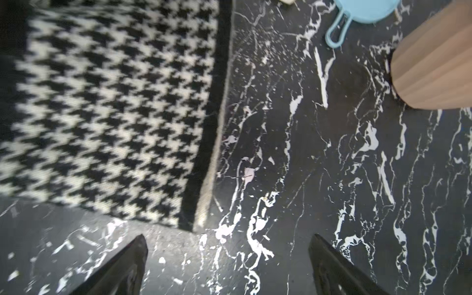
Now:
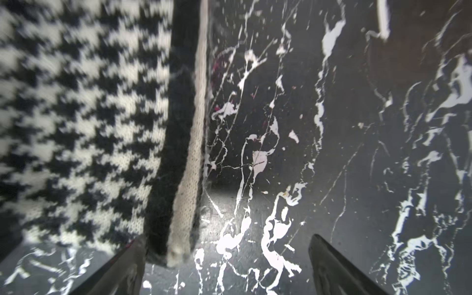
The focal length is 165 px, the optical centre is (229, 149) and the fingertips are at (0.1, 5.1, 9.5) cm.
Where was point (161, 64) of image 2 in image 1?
[200, 108]
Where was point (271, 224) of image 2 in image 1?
[254, 219]
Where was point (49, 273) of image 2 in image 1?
[89, 246]
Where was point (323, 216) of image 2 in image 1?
[289, 216]
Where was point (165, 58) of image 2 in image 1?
[203, 105]
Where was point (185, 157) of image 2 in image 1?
[208, 163]
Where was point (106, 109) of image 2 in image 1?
[164, 130]
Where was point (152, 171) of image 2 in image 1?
[187, 170]
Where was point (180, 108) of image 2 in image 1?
[209, 134]
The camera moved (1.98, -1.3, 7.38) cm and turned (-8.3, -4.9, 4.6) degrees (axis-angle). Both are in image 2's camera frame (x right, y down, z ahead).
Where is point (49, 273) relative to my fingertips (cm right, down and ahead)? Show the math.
In image 1: (89, 246)
Lens distortion: small
With the camera's turn undone = (89, 246) rotated by (8.3, 4.9, -4.6) degrees = (126, 220)
Disparity in x = 126 - 49 = 77 px
Pixels from centre = 126 - 229 = -103 px
Depth = (focal length * move right - pixels from centre * move ahead) / disparity = (165 * 1.98 - (-103) * 7.38) / 77 = (326.7 - (-760.14)) / 77 = 1086.84 / 77 = 14.1 cm
Right of the camera ~ -15.4 cm
Down from the camera ~ 9.9 cm
From the fingertips = (right, down, depth) - fingertips = (-15.4, 9.9, 14.1) - (0.1, 5.1, 9.5) = (-15.5, 4.8, 4.6) cm
Between the fingers? no
